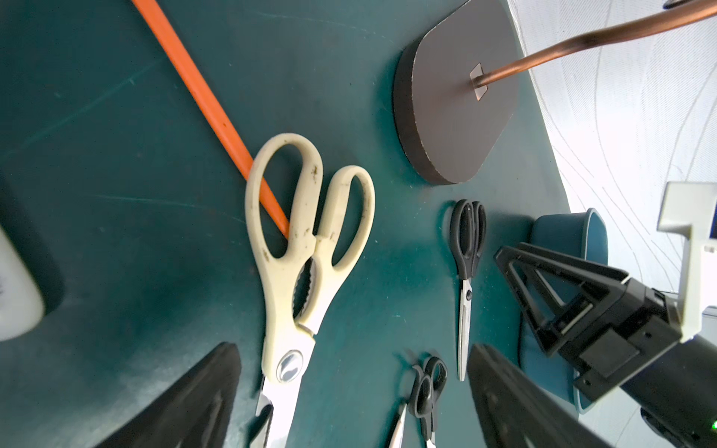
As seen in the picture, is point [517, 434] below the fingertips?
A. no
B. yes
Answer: B
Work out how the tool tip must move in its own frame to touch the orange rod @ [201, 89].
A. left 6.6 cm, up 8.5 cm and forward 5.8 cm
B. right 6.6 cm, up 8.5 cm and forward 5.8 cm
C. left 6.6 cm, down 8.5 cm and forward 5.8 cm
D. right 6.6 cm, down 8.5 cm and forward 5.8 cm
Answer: A
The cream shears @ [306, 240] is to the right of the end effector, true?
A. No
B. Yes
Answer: A
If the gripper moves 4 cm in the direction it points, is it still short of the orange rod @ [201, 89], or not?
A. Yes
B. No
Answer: A
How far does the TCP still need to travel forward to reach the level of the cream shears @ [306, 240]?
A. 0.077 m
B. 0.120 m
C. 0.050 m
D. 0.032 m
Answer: C
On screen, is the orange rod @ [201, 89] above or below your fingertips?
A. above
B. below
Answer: A
